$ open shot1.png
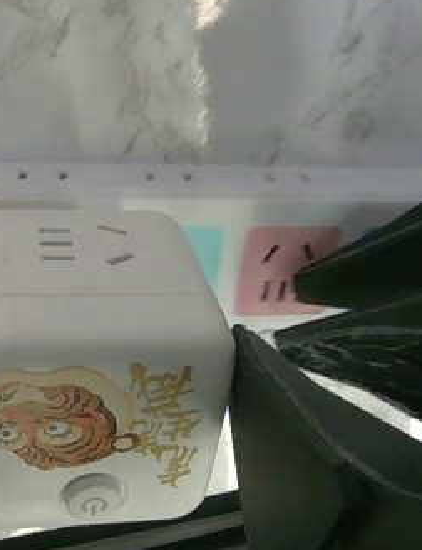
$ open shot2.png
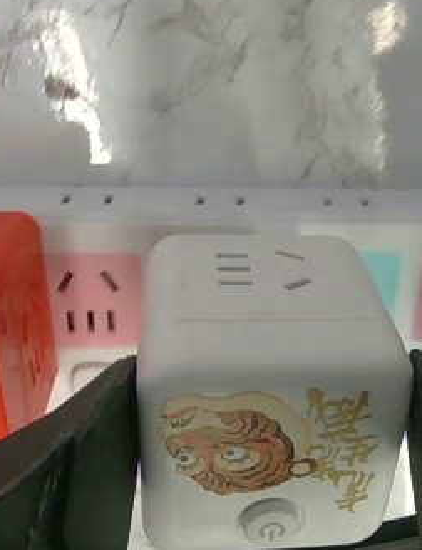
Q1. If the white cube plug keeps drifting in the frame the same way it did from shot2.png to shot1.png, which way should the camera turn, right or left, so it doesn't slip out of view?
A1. left

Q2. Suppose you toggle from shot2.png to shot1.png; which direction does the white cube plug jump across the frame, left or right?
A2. left

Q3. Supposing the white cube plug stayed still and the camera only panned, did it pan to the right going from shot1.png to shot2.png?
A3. no

